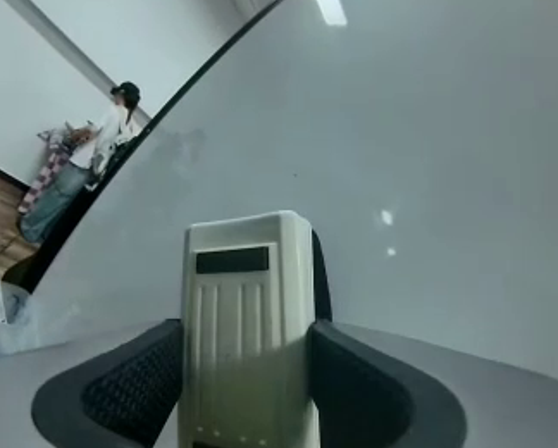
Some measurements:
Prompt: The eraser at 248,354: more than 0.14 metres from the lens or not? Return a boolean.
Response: False

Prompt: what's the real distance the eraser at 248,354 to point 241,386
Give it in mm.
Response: 14 millimetres.

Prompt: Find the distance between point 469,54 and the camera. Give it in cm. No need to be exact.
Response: 16 centimetres.

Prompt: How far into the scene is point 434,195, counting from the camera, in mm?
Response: 142 millimetres.

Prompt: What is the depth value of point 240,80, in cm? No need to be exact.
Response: 26 centimetres.

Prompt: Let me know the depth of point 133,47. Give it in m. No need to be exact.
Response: 1.66 metres.

